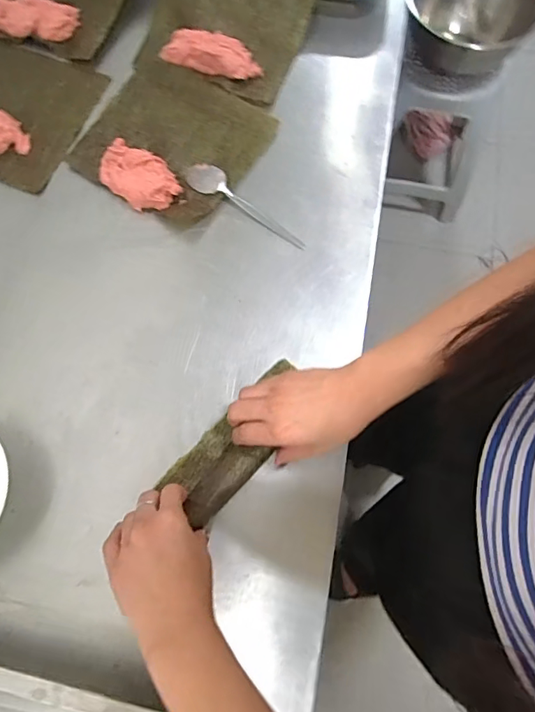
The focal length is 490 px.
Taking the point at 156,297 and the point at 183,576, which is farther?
the point at 156,297

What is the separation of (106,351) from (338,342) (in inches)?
9.63

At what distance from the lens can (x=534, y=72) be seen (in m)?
1.515

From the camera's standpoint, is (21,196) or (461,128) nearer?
(21,196)

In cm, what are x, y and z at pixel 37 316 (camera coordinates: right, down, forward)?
(-24.7, -4.7, 52.3)

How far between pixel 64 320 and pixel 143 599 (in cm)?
29.4

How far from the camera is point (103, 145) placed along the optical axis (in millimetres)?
569

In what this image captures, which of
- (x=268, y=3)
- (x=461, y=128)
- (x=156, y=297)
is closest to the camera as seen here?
(x=156, y=297)

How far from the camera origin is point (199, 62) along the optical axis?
57.8cm

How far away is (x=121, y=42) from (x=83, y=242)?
288mm

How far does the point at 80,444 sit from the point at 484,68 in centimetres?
103.5

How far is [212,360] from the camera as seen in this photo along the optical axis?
514mm

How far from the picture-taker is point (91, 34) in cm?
60.3

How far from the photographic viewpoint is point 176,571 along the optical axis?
1.208 ft

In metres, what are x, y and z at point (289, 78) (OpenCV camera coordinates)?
(0.026, -0.354, 0.584)

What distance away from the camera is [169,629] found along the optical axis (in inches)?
13.45

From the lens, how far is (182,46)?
574 millimetres

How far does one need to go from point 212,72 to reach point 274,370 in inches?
15.28

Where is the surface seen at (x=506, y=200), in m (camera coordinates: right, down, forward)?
(0.731, -0.490, 1.464)

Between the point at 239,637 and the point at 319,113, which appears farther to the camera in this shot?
the point at 319,113

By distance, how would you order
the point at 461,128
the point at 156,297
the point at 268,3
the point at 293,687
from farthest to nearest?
1. the point at 461,128
2. the point at 268,3
3. the point at 156,297
4. the point at 293,687

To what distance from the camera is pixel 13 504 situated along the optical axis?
0.488m

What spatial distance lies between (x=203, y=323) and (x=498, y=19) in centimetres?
100.9
